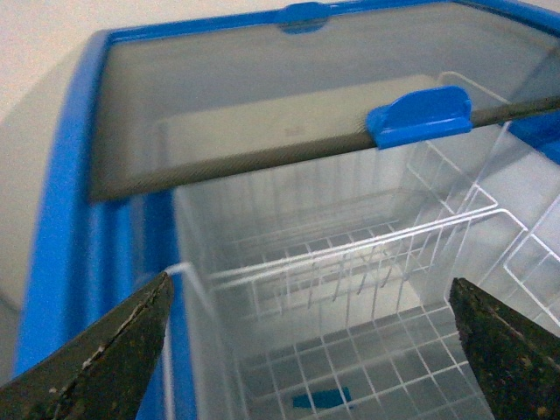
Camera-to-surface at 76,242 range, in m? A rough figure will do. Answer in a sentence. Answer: It's roughly 0.20m from the lens.
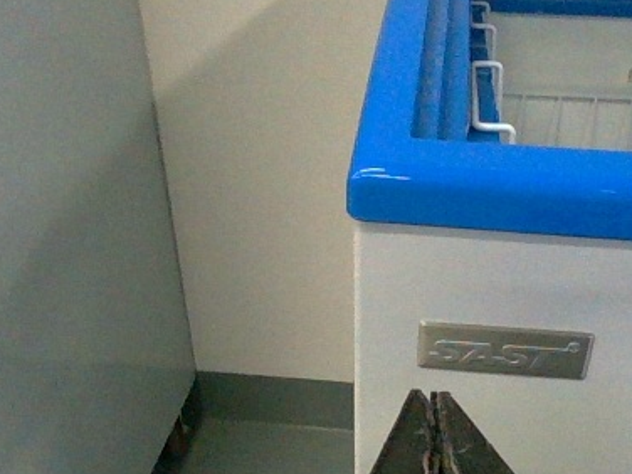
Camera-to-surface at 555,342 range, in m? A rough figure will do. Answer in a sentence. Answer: It's roughly 0.27m from the lens.
